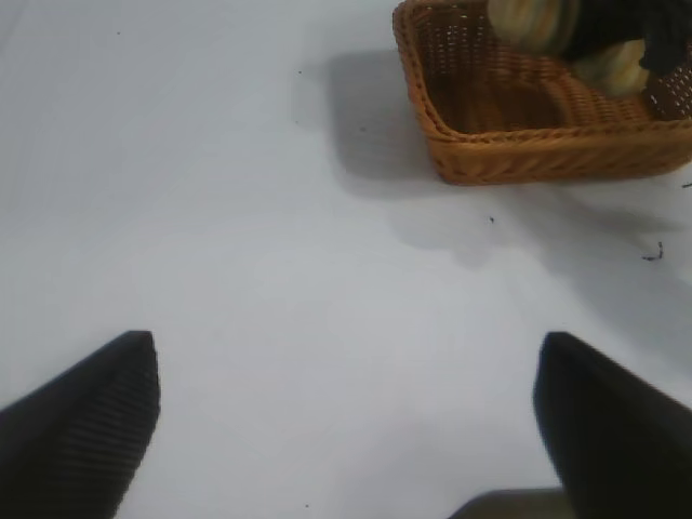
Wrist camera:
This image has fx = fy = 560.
Query: Farther one, the point at (583, 67) or the point at (483, 426)?
A. the point at (583, 67) B. the point at (483, 426)
Result: A
Query: Camera distance of the desk at pixel (216, 239)?
A. 97.5cm B. 45.0cm
Result: B
Query: Where along the depth axis is the point at (510, 141), counting from the camera?
A. 41.0cm B. 85.8cm C. 19.6cm D. 9.4cm
Result: A
Query: Distance from camera to the point at (110, 449): does it exceed 4.5cm?
A. Yes B. No
Result: A
